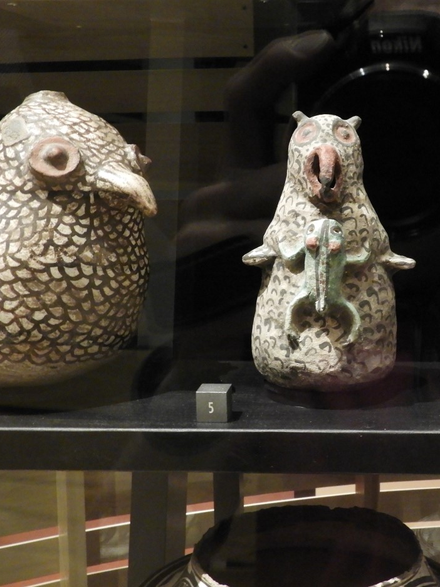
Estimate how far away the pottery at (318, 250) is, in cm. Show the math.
Edges: (341, 118), (318, 390)
True size ≈ 19.6 cm
Size in the image = √((341 - 318)² + (390 - 118)²) = 273 px
Focal length ≈ 910 px
Distance = focal length · true size / size in the image = 910 · 19.6 / 273 = 65.3 cm
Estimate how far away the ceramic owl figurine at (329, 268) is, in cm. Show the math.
Edges: (359, 116), (302, 389)
True size ≈ 20.0 cm
Size in the image = √((359 - 302)² + (389 - 116)²) = 279 px
Distance = focal length · true size / size in the image = 910 · 20.0 / 279 = 65.2 cm
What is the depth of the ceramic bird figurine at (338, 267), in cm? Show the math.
Edges: (340, 118), (316, 390)
True size ≈ 19.6 cm
Size in the image = √((340 - 316)² + (390 - 118)²) = 273 px
Distance = focal length · true size / size in the image = 910 · 19.6 / 273 = 65.3 cm
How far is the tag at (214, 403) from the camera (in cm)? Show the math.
Edges: (214, 383), (214, 422)
True size ≈ 2.6 cm
Size in the image = 422 - 383 = 39 px
Distance = focal length · true size / size in the image = 910 · 2.6 / 39 = 60.7 cm
